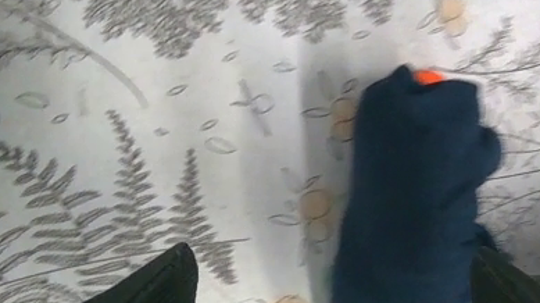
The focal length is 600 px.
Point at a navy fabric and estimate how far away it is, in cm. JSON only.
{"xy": [425, 148], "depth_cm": 17.5}
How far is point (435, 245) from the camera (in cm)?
17.8
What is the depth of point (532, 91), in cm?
25.6
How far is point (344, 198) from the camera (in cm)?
22.6
